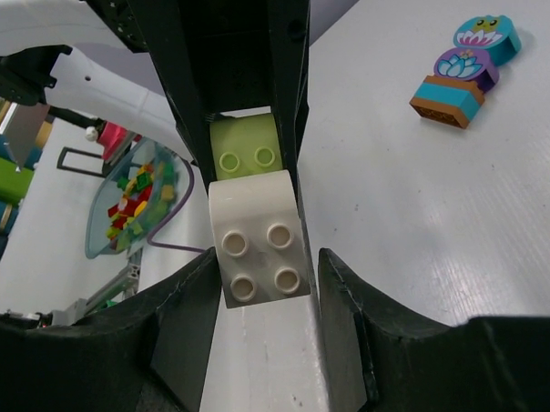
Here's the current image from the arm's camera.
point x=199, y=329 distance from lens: 10 cm
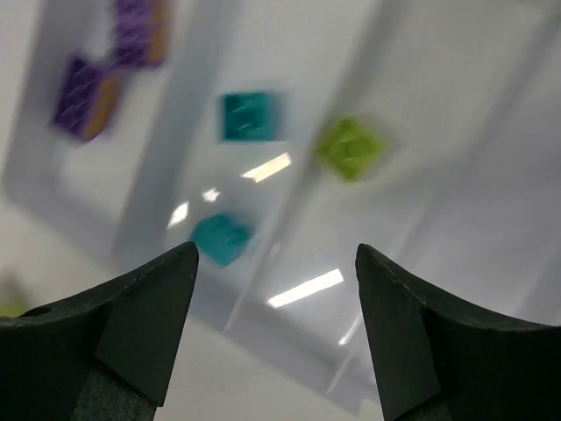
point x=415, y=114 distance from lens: 21 cm
